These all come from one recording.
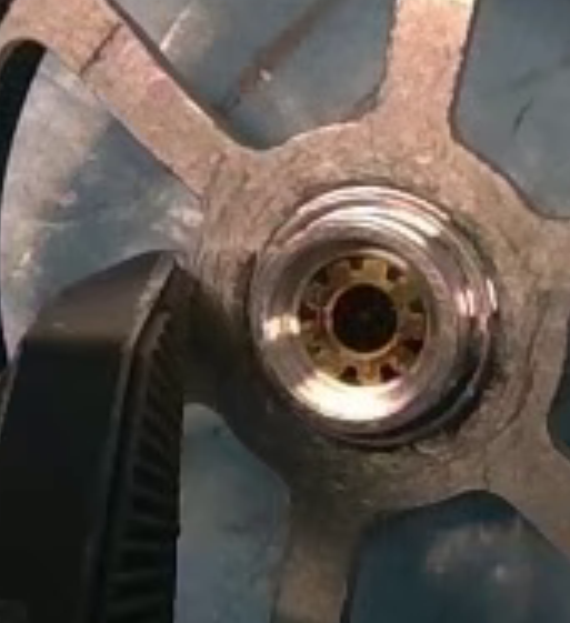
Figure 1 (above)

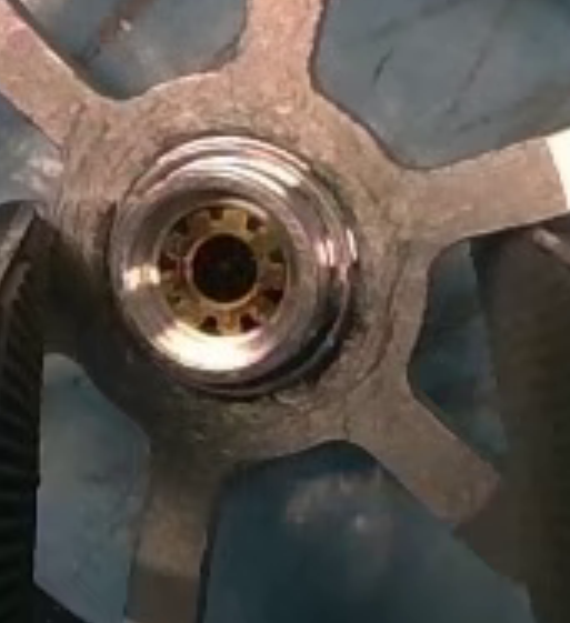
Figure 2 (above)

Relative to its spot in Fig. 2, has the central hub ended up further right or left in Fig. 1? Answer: right
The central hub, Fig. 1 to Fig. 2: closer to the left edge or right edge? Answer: left edge
